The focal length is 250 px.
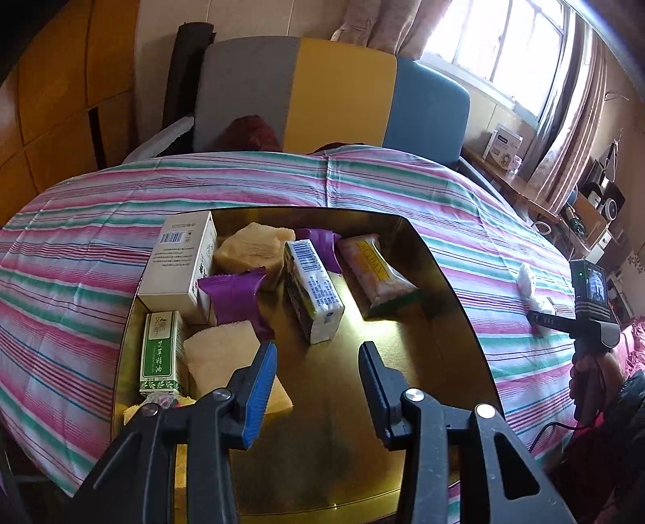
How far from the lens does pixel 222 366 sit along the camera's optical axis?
154 millimetres

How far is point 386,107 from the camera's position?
749 mm

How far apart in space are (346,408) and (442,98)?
112.8 centimetres

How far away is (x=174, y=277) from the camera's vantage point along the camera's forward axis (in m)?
0.17

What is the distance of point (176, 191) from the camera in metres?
0.35

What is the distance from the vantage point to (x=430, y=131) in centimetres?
80.4

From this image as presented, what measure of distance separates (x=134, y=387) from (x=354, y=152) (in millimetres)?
553

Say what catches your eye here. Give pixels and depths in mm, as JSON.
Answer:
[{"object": "gold tray", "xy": [440, 309], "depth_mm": 227}, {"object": "barcode pack", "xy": [312, 290], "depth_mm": 178}]

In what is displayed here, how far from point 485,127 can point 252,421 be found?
167.7cm

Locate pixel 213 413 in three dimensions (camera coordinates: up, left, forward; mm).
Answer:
(-42, 33, 67)

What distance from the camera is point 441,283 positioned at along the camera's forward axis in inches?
8.86

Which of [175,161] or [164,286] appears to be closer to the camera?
[164,286]

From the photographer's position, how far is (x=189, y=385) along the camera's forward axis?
163 mm

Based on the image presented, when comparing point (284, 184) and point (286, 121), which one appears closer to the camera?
point (284, 184)

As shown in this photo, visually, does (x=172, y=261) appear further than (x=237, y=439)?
Yes

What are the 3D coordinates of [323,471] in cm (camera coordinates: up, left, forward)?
(-14.3, -0.5, 14.6)

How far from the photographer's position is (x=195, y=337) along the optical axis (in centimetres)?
16.4

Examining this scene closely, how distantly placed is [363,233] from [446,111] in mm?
930
